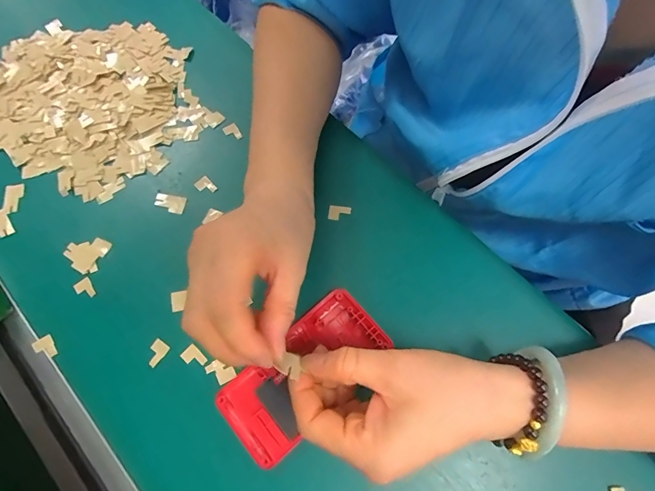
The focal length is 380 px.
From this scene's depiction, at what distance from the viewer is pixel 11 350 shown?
0.30 meters

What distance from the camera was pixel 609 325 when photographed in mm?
466

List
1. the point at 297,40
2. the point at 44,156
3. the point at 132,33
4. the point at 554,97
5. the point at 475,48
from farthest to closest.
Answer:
the point at 132,33
the point at 44,156
the point at 297,40
the point at 475,48
the point at 554,97

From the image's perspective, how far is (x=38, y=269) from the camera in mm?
308

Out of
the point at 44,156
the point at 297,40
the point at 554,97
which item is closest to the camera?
the point at 554,97

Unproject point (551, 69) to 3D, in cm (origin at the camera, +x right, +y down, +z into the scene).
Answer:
(11.7, -9.2, 20.0)

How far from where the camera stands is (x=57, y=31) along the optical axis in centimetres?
39.4

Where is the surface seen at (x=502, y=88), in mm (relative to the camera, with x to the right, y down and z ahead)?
(106, -95, 231)

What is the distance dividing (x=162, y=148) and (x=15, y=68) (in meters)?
0.18

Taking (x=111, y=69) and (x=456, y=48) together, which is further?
(x=111, y=69)

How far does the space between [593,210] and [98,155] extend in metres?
0.39

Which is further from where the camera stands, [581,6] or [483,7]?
[483,7]

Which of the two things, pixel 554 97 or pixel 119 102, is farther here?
pixel 119 102

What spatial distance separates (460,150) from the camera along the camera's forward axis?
9.56 inches

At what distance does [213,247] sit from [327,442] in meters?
0.11

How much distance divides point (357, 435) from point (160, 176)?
0.27 meters

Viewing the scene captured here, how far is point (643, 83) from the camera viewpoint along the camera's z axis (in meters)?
0.16

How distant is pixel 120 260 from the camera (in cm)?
31.4

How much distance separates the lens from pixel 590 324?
1.569 feet

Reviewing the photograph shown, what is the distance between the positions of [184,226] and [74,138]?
0.456 feet

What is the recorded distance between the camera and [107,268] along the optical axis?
12.31 inches

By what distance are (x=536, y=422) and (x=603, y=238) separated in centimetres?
16.7

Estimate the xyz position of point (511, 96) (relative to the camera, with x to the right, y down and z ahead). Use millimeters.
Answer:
(111, -90, 229)
